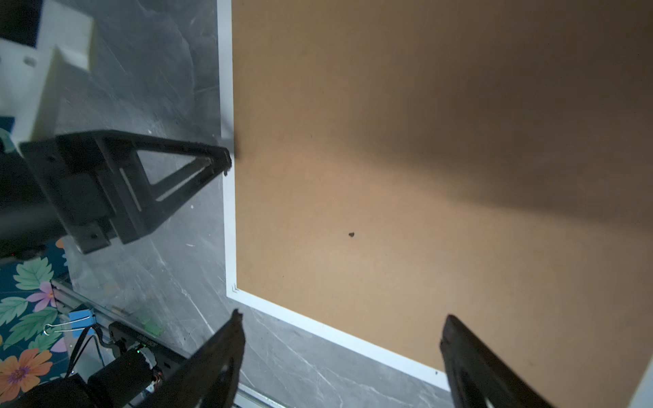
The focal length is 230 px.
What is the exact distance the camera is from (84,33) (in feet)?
0.440

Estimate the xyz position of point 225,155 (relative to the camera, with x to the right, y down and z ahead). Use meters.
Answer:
(-0.101, -0.035, 0.200)

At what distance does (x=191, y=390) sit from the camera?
0.063 m

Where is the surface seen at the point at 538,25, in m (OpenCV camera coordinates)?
(0.108, -0.089, 0.125)

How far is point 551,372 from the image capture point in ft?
0.516

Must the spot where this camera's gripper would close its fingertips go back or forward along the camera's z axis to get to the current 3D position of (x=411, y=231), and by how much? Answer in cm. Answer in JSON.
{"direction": "forward", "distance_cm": 7.6}

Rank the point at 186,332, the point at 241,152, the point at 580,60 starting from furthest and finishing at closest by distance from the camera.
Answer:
the point at 186,332 > the point at 241,152 > the point at 580,60

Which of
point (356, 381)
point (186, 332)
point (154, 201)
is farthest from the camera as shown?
point (186, 332)

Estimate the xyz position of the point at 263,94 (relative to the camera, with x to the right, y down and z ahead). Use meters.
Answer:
(-0.064, -0.081, 0.190)

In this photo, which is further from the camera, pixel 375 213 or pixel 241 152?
pixel 241 152

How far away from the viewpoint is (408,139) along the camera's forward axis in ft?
0.519

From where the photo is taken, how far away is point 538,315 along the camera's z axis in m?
0.153

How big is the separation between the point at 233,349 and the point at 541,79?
198mm

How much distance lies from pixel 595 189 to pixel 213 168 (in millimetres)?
258

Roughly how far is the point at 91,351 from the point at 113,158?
541mm

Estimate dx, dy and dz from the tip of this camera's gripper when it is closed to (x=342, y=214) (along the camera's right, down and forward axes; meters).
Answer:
(0.003, -0.037, 0.092)

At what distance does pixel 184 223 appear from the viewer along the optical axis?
0.977 ft

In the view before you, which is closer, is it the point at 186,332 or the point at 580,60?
the point at 580,60

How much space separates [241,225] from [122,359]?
0.343 meters

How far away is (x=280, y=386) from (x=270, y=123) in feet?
0.986

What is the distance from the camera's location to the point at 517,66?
13.2 centimetres

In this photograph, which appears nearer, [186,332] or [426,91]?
[426,91]

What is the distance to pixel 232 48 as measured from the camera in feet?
0.629

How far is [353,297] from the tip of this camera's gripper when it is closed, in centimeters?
11.0

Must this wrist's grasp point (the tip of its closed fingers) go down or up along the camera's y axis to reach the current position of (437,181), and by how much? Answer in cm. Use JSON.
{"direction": "up", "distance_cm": 6.1}

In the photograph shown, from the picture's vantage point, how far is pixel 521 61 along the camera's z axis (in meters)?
0.131

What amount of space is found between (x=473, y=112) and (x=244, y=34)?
0.184 meters
